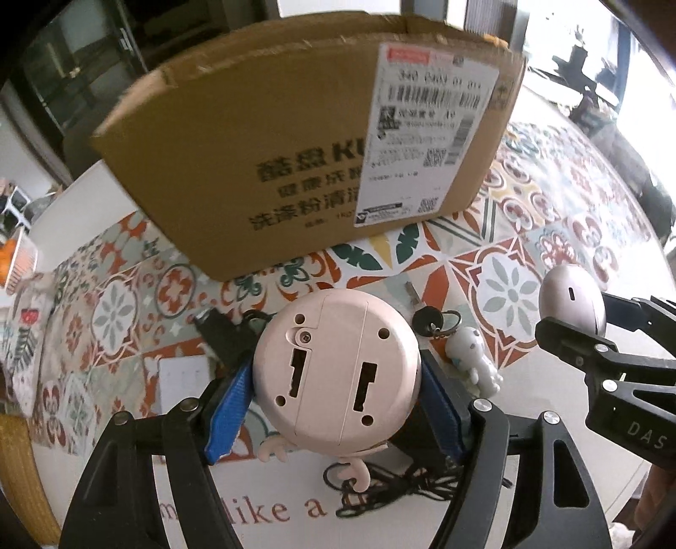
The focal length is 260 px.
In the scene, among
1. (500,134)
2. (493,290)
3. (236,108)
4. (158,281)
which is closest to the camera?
(236,108)

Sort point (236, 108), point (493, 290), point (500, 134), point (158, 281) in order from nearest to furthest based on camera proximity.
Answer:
point (236, 108) < point (500, 134) < point (493, 290) < point (158, 281)

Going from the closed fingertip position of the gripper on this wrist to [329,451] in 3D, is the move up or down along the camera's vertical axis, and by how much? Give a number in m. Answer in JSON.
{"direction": "down", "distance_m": 0.029}

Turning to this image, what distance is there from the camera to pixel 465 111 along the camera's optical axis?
10.6cm

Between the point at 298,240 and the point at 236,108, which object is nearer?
the point at 236,108

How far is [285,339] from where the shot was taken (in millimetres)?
100

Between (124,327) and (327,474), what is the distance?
8.90 inches

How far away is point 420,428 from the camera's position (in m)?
0.128

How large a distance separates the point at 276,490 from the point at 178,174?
20.4 centimetres

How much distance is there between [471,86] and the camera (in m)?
0.091

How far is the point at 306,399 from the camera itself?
90 mm

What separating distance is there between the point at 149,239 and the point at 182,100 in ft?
0.723

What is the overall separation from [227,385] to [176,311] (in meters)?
0.151

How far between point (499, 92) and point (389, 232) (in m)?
0.142

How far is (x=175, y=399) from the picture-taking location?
151mm

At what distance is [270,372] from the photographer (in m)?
0.095

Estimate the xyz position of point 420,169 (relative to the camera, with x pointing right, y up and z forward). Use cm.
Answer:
(5.3, 7.4, 14.5)

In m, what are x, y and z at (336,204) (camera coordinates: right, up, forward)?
(0.001, 0.051, 0.156)

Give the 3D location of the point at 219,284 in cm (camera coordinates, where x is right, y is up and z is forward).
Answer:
(-9.7, 0.3, 20.3)

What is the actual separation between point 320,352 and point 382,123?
11.0 cm

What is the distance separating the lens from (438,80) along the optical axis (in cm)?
8.7

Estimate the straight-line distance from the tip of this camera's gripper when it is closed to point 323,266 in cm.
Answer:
8.8

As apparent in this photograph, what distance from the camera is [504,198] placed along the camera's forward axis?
22.2 centimetres

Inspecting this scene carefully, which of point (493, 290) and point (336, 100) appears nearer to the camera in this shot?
point (336, 100)

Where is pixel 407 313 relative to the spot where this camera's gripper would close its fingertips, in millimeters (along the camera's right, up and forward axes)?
(53, 16, 53)

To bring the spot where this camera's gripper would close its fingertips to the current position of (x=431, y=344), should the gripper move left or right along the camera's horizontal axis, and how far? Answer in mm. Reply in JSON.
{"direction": "right", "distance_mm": 69}

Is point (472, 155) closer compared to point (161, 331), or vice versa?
point (472, 155)
